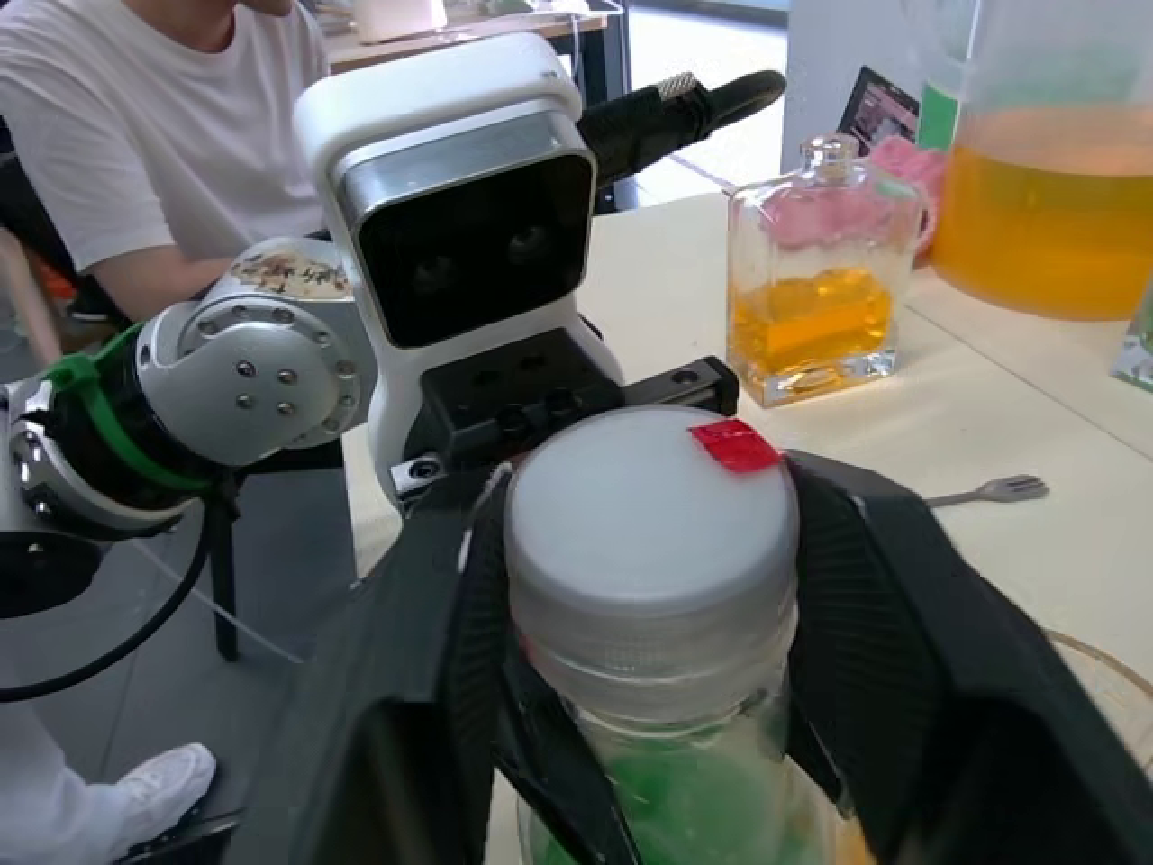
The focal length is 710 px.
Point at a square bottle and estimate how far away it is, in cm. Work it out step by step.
Pixel: (815, 289)
Endpoints: (824, 394), (827, 138)
Apparent span = √((827 - 824)² + (394 - 138)²) = 256 px
True span ≈ 14.4 cm
Depth = focal length · true span / apparent span = 710 · 14.4 / 256 = 39.9 cm
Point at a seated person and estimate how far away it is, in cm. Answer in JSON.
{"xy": [154, 136], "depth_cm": 81.6}
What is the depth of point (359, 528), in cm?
36.4
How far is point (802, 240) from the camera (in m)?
0.380
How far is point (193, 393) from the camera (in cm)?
20.9
